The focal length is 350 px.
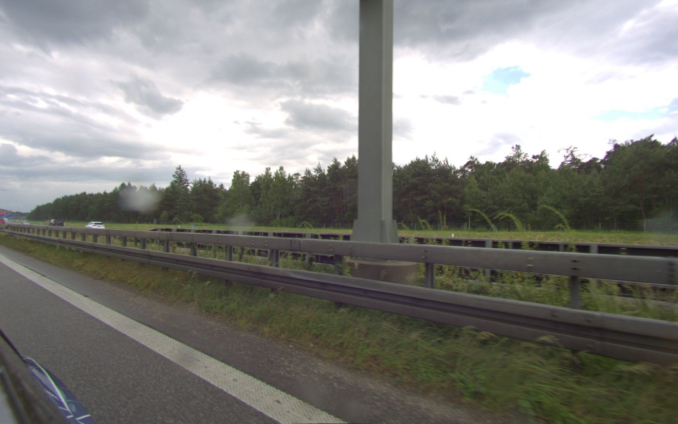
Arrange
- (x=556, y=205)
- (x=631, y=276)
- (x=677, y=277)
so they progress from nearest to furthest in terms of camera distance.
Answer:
(x=677, y=277) < (x=631, y=276) < (x=556, y=205)

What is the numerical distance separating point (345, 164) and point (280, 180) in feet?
60.4

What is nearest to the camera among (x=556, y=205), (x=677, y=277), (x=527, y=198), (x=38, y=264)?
(x=677, y=277)

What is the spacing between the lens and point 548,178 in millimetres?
49709

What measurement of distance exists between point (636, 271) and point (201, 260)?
10.7 metres

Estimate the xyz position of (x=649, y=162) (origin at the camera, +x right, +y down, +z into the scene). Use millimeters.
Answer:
(33979, -5098, 37940)

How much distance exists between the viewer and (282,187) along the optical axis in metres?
78.1

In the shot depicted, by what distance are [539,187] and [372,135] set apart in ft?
175

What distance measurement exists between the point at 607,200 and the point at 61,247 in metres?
47.0

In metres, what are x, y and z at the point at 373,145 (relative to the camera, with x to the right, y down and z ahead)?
(0.61, -0.98, 5.44)

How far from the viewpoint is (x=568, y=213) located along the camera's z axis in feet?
16.3

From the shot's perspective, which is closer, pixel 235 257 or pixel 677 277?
pixel 677 277

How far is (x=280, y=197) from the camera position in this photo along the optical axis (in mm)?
76949

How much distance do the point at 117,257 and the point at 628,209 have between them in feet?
151

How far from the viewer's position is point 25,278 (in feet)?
28.7

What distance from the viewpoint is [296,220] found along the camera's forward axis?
71.0 m

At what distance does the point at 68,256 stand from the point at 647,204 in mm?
52961

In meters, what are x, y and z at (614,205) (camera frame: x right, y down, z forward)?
(30.43, -0.55, 38.18)

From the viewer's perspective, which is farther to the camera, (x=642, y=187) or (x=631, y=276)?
(x=642, y=187)

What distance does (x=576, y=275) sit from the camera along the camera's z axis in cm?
289

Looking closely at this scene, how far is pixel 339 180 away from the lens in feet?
214

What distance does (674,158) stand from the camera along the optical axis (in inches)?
1418

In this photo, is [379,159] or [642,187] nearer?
[379,159]
